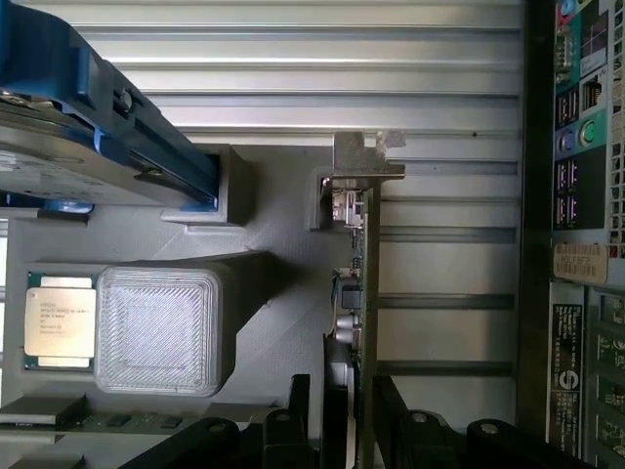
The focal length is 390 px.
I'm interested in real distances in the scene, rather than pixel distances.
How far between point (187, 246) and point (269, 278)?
0.052 m

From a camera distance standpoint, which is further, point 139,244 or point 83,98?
point 139,244

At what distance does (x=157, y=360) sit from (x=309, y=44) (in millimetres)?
209

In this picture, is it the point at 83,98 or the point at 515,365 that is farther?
the point at 515,365

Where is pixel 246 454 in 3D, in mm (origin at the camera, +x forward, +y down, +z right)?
(91, 51, -15)

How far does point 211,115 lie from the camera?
23.2 centimetres

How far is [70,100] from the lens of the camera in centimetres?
7.6

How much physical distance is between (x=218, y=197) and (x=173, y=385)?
11.7cm

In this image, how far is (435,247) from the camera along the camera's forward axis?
228mm

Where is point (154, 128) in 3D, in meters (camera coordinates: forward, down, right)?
(0.118, -0.034, -0.048)

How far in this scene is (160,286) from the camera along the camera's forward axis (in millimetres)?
82

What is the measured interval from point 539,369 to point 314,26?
0.770ft

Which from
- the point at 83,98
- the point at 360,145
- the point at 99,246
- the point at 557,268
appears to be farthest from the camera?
the point at 99,246

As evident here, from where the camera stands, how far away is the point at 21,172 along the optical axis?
0.134 metres

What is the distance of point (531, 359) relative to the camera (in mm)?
207

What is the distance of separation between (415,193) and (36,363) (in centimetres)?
23.7

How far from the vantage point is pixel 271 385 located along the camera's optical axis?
0.222 meters

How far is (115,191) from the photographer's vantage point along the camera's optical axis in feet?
0.556

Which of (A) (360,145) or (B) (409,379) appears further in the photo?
(B) (409,379)

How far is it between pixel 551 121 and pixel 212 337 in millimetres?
213

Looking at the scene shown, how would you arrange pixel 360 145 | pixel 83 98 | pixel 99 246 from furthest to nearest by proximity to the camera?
pixel 99 246 > pixel 360 145 > pixel 83 98

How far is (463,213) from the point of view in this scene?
228 millimetres

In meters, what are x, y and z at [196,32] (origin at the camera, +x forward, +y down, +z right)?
(0.232, -0.126, -0.070)
